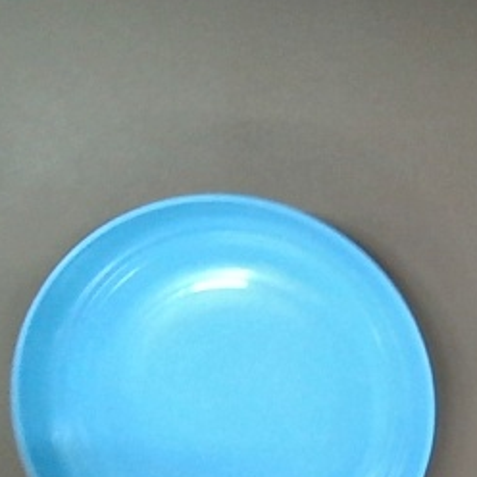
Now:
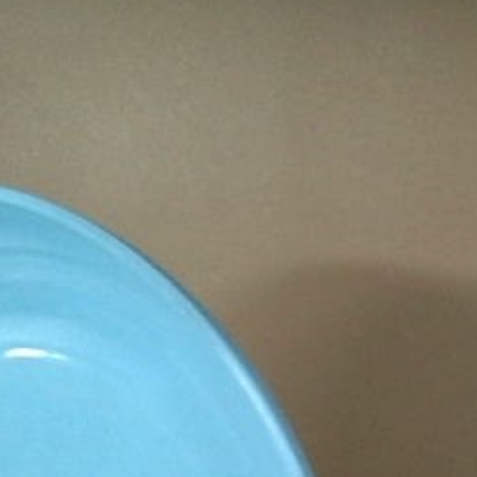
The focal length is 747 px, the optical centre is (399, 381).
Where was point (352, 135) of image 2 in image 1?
[298, 120]
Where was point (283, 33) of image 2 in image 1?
[229, 12]
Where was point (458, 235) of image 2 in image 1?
[404, 226]
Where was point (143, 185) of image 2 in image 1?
[75, 163]
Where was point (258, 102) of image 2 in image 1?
[200, 82]
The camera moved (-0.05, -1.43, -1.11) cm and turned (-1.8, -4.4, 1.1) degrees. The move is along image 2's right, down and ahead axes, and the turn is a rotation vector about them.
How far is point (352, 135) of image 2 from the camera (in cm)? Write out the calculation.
Same point in image 1: (298, 120)
Lens distortion: small
With the camera's turn undone = (298, 120) rotated by (1.8, 4.4, -1.1) degrees = (350, 97)
Disparity in y = 97 - 135 = -38 px
Pixels from centre = 97 - 381 = -284 px
Depth = (focal length × move down - pixels from centre × move ahead) / disparity = (747 × (-1.43) - (-284) × (-1.11)) / (-38) = (-1068.21 - 315.24) / (-38) = -1383.45 / (-38) = 36.4 cm
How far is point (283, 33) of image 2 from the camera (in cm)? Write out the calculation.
Same point in image 1: (229, 12)
Lens distortion: small
With the camera's turn undone = (229, 12) rotated by (1.8, 4.4, -1.1) degrees = (279, -9)
Disparity in y = -9 - 33 = -42 px
Pixels from centre = -9 - 381 = -390 px
Depth = (focal length × move down - pixels from centre × move ahead) / disparity = (747 × (-1.43) - (-390) × (-1.11)) / (-42) = (-1068.21 - 432.9) / (-42) = -1501.11 / (-42) = 35.7 cm
